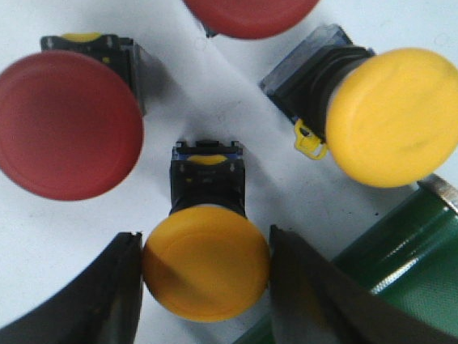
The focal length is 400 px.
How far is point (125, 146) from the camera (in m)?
0.102
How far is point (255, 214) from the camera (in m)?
0.200
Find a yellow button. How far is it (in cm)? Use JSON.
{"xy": [395, 117], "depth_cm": 10.6}
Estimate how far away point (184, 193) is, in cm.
14.7
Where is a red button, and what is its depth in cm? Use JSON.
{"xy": [62, 119], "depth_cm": 9.7}
